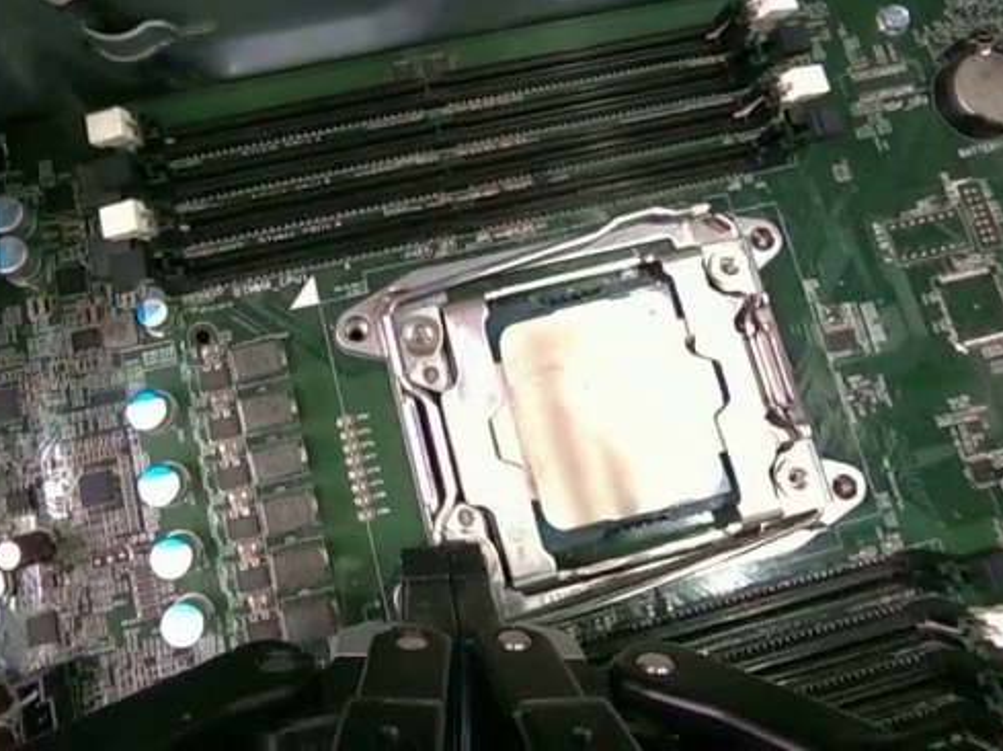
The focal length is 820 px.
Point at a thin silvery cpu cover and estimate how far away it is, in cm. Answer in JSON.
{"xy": [565, 261], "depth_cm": 17.9}
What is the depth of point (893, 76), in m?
0.197
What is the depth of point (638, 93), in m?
0.188
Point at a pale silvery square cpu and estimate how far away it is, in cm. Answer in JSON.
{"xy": [616, 403], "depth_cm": 16.6}
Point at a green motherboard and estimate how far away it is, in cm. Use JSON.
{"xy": [952, 282], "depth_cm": 18.5}
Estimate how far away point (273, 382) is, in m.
0.169
